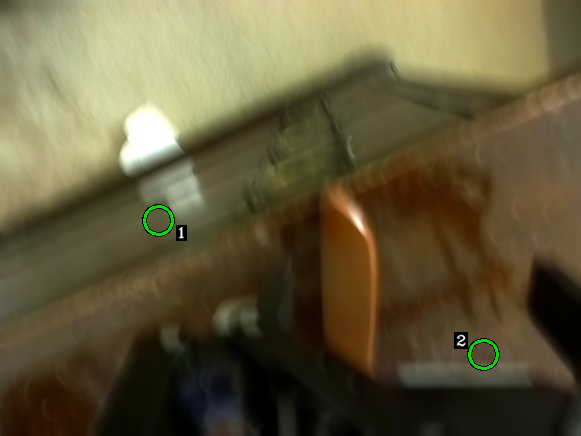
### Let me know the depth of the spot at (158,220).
36.8 cm

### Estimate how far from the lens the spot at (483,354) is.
20.2 cm

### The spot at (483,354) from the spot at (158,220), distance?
26.4 cm

